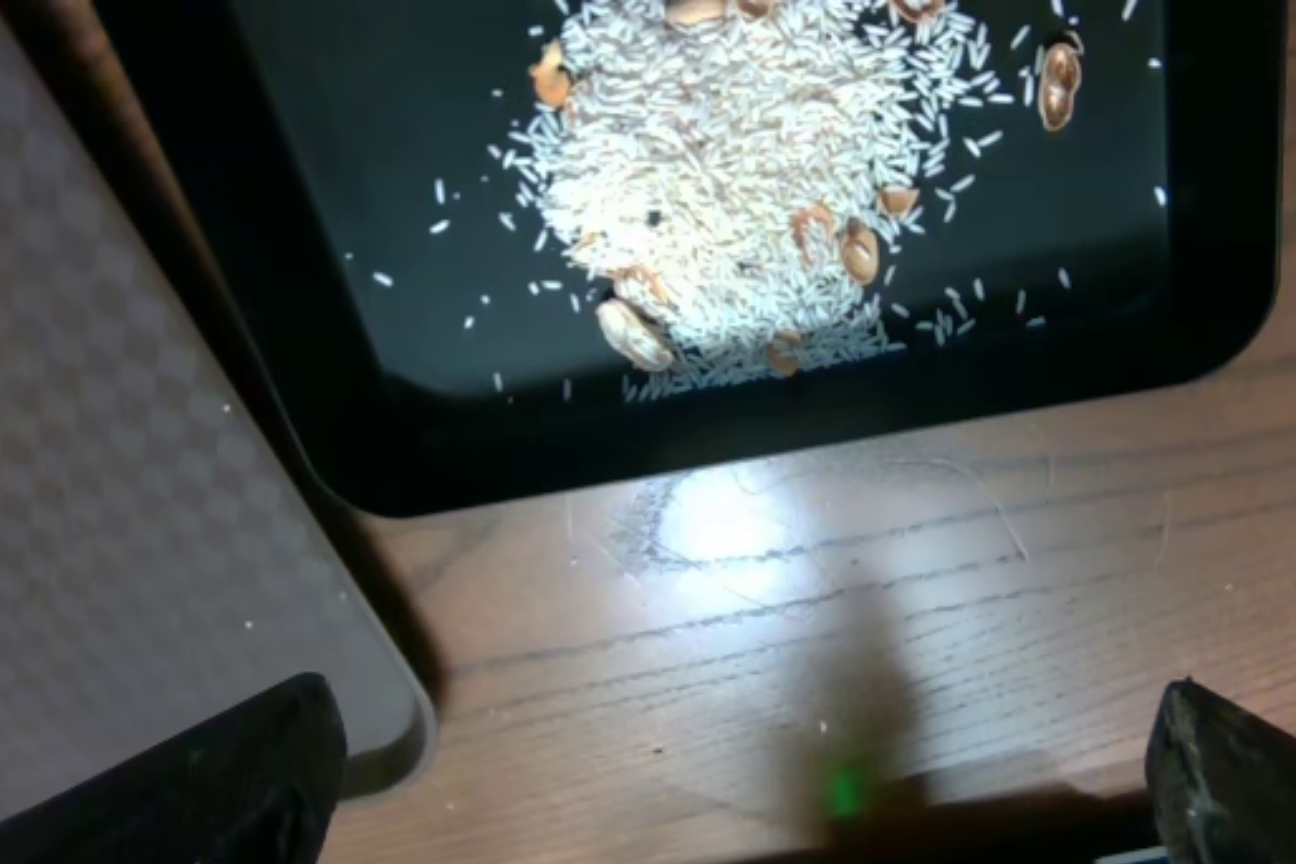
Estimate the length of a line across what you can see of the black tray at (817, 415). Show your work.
Actual size: about 28.2 cm
Edges: (213, 258), (1279, 258)
Size in the image = 1279 - 213 = 1066 px
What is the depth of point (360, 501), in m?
0.249
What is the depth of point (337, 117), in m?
0.238
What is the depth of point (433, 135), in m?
0.238
